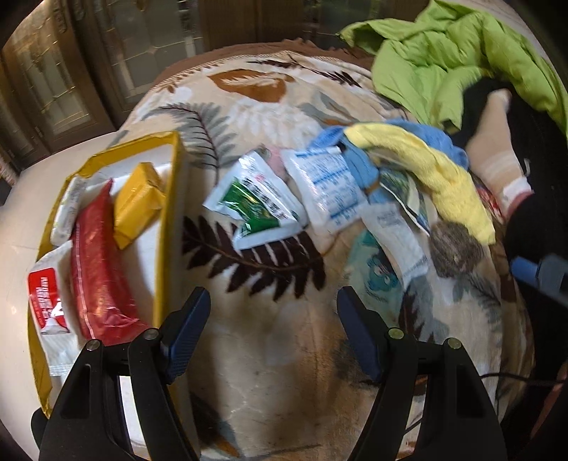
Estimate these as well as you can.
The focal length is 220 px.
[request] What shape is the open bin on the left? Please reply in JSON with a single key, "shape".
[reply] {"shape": "rectangular"}
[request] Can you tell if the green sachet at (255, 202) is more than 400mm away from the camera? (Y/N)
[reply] N.
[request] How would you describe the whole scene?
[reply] A surface covered with a leaf-print fabric holds a loose group of small packets, with yellow, blue and bright green cloths towards the right. On the left is a yellow-rimmed bin with a few packets inside, and the dark fingers of a gripper reach in from the bottom. Dark wooden panels stand at the back above a pale floor.
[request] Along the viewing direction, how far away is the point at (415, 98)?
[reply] Its depth is about 269mm.
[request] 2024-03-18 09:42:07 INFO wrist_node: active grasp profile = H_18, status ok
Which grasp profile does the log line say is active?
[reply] The active grasp profile is H_18.
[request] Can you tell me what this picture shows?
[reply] It shows a black two-fingered gripper over a leaf-patterned cloth with small packets and crumpled fabrics on it, next to an open bin holding more packets.
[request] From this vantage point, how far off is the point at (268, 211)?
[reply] That's 176mm.
